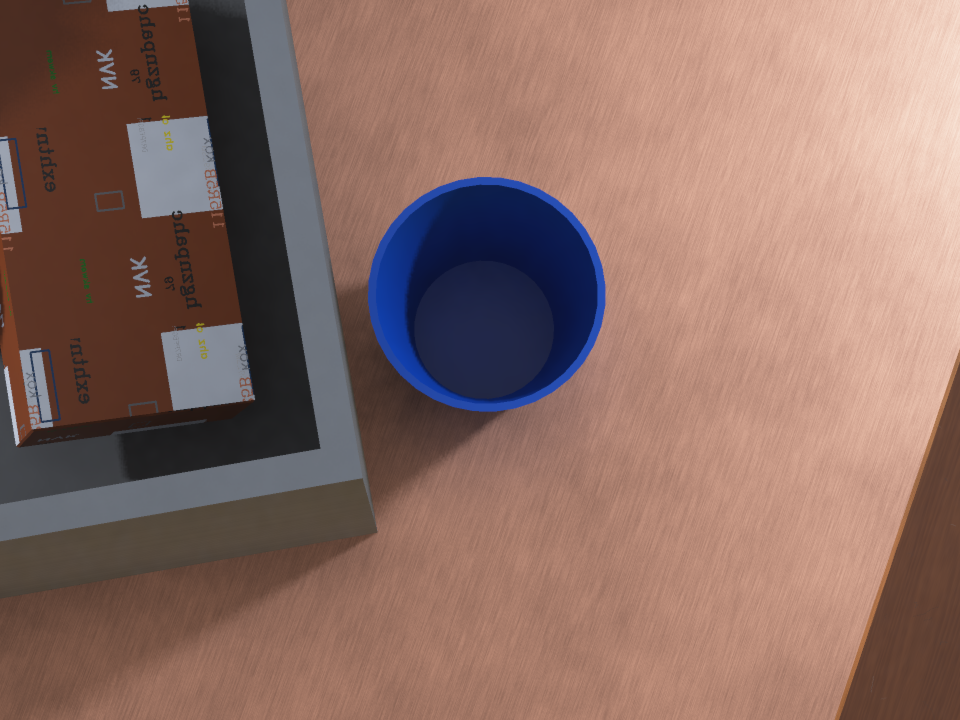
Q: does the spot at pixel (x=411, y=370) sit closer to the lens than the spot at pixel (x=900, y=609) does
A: Yes.
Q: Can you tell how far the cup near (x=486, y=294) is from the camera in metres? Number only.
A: 1.25
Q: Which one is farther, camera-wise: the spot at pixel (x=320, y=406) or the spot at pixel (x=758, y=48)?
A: spot at pixel (x=758, y=48)
